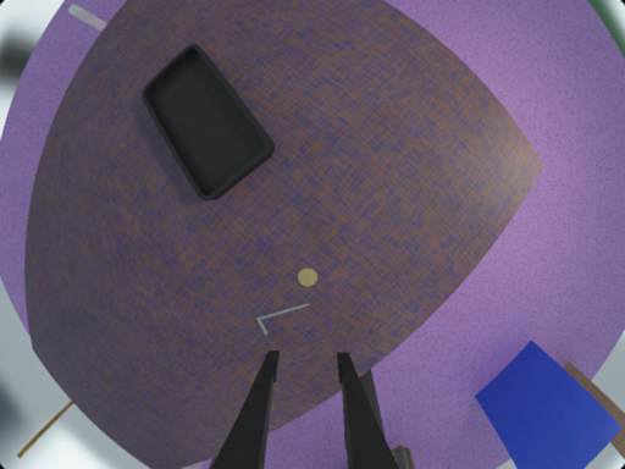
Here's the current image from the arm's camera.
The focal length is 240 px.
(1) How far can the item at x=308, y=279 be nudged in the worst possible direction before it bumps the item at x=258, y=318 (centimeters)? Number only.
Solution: 2.4
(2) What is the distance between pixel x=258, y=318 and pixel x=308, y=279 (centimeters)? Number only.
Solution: 9.8
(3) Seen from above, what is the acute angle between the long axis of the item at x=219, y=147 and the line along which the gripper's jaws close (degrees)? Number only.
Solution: 53
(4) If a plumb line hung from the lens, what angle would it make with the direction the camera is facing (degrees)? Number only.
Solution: 11
